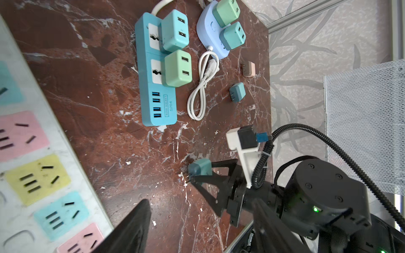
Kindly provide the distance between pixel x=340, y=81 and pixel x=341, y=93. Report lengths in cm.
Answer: 5.1 centimetres
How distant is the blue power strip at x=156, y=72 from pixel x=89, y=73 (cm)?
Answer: 8.6 centimetres
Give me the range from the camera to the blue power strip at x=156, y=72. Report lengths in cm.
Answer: 22.5 centimetres
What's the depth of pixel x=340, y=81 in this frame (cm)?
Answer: 49.8 centimetres
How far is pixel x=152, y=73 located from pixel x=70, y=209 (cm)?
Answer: 18.3 centimetres
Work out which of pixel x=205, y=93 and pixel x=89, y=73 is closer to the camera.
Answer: pixel x=89, y=73
